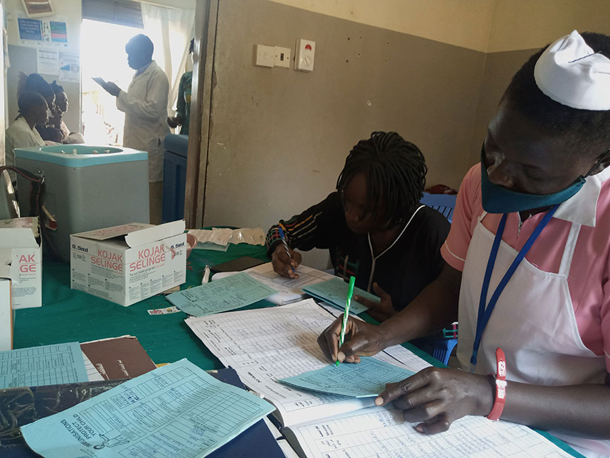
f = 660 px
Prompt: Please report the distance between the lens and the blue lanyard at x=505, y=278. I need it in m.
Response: 0.985

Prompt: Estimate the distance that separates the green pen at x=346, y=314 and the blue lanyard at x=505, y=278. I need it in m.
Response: 0.246

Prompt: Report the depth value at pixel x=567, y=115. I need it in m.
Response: 0.831

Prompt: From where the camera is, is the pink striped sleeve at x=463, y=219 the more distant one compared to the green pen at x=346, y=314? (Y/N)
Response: Y

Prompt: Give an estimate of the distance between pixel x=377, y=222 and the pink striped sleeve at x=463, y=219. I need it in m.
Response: 0.256

